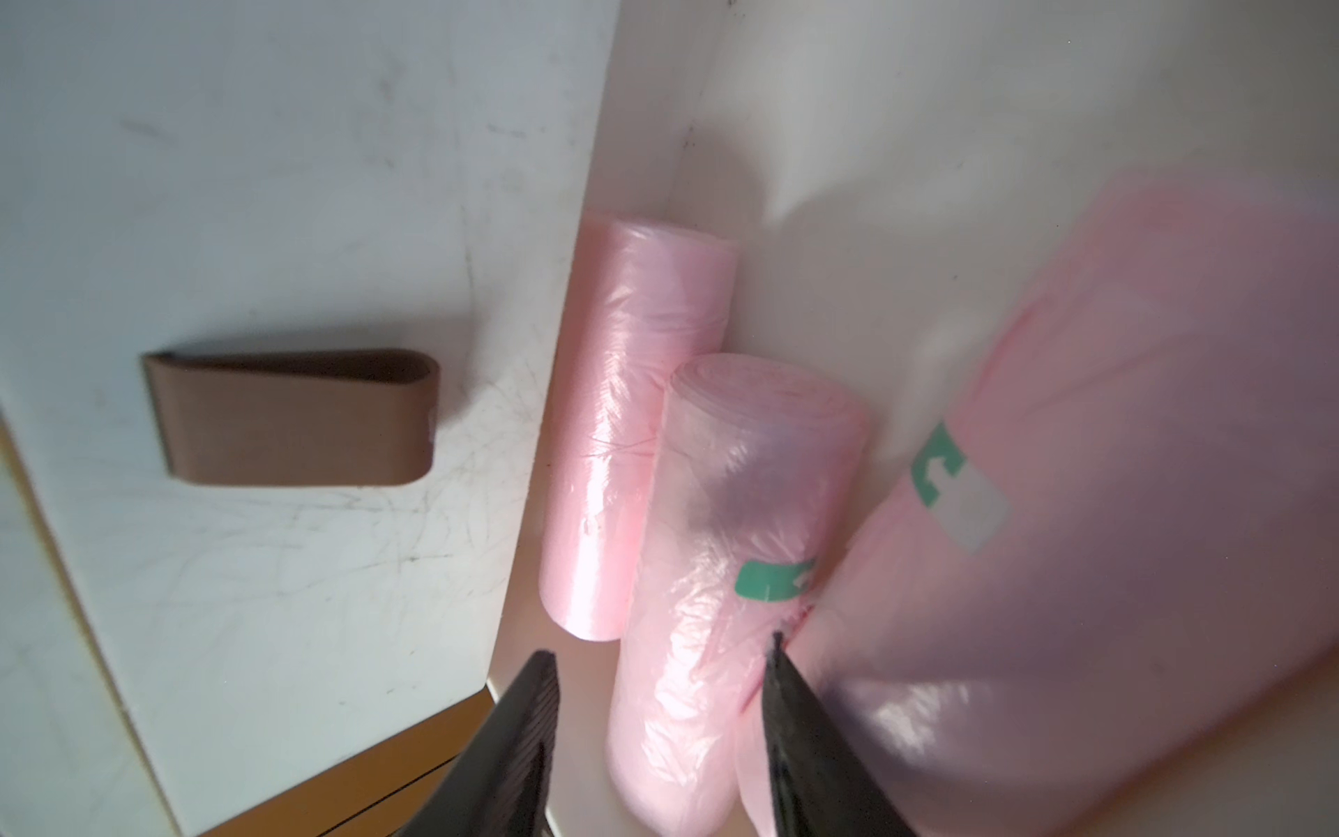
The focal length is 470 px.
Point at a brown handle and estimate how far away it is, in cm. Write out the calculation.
Pixel: (298, 416)
Edge pixels: (291, 351), (292, 487)
Span in pixels = sqrt((292 - 291)^2 + (487 - 351)^2) = 136 px
Physical span: about 2.1 cm
Depth = focal length * physical span / span in pixels = 470 * 2.1 / 136 = 7.3 cm
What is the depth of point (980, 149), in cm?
9.6
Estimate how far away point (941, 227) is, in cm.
10.3
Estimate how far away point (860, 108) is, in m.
0.111
